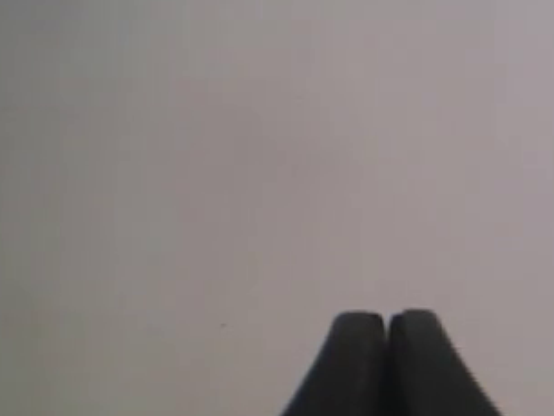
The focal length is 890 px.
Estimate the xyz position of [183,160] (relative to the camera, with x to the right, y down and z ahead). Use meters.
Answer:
(-0.095, -0.050, 0.932)

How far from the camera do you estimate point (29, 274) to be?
0.999 meters

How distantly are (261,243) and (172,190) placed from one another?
10.7cm

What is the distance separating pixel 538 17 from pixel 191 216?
0.405 m

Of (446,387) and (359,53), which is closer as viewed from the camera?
(446,387)

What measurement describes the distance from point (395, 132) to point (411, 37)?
0.096 m

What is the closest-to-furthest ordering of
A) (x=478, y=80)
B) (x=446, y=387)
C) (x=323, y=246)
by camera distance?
(x=446, y=387), (x=478, y=80), (x=323, y=246)

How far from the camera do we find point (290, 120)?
89.7cm

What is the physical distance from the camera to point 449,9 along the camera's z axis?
0.837 m

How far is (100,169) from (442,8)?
1.281 feet

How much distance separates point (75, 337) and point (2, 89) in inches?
10.74

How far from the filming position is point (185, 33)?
0.903 meters

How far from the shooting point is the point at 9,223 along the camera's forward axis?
991 millimetres

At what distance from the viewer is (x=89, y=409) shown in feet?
3.332

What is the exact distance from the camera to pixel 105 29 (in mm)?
921

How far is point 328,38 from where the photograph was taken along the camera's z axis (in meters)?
0.870

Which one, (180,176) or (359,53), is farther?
(180,176)

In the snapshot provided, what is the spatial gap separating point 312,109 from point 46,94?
0.279m

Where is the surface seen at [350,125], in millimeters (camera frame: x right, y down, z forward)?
(73, -82, 884)

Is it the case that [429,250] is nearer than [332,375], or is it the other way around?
[332,375]

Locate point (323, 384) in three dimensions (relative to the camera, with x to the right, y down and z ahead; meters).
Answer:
(0.005, 0.019, 0.097)

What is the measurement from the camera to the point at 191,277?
957 mm

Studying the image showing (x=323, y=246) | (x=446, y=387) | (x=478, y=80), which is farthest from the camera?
(x=323, y=246)
